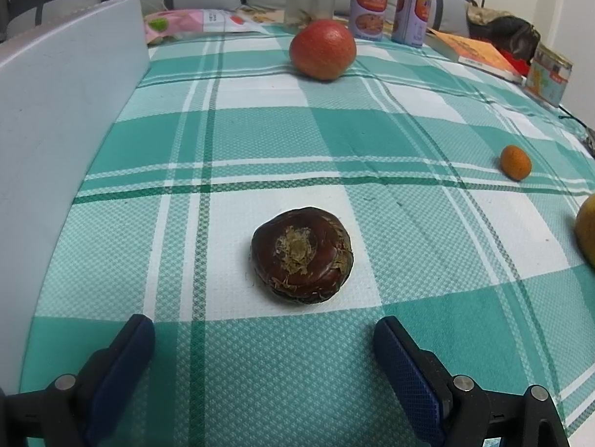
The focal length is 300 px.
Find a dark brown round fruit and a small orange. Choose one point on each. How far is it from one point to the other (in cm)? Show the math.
Dark brown round fruit: pixel (302, 253), depth ≈ 11.4 cm
Small orange: pixel (514, 160), depth ≈ 17.8 cm
Gap in the image plane ≈ 20.4 cm
Depth gap = 17.8 - 11.4 = 6.4 cm
Straight-line distance = √(gap in the image plane² + depth gap²) = √(20.4² + 6.4²) = 21.4 cm
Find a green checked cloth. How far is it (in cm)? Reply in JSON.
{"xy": [264, 429], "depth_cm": 9.2}
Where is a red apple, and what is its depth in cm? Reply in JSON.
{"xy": [324, 48], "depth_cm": 23.7}
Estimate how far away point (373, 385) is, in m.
0.10
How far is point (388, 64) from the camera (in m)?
0.33
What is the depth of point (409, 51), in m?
0.41
